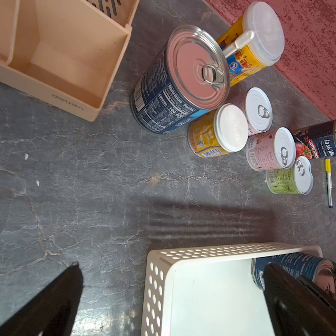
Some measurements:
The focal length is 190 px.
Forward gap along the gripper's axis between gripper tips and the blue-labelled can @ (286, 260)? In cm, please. That'd be 15.6 cm.
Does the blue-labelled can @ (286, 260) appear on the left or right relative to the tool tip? Confirmed: right.
